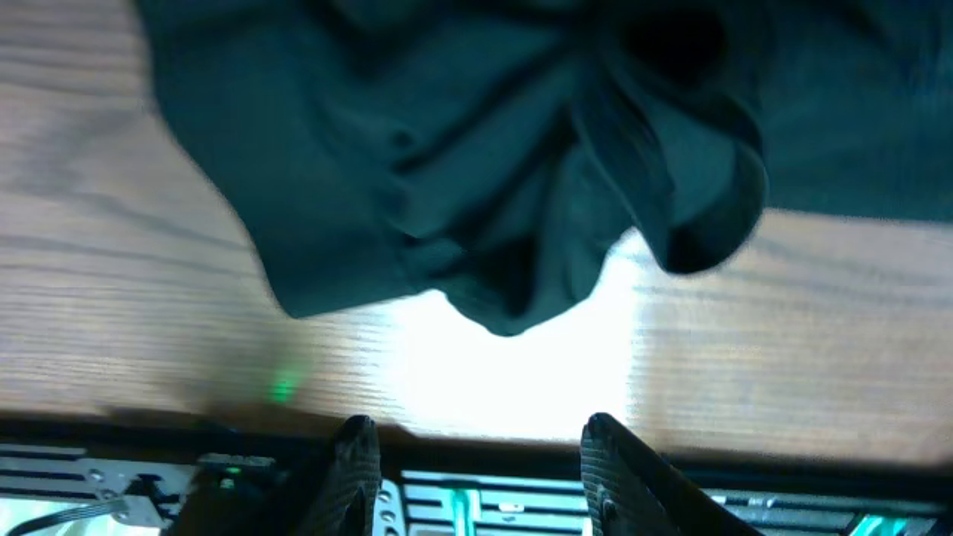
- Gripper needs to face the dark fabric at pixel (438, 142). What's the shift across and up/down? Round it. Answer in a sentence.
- You point straight at the dark fabric at pixel (438, 142) after moving 2 centimetres to the left and 3 centimetres up.
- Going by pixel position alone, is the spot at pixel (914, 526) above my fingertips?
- No.
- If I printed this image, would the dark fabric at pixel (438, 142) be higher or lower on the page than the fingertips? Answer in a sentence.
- In the image, the dark fabric at pixel (438, 142) appears higher than the fingertips.
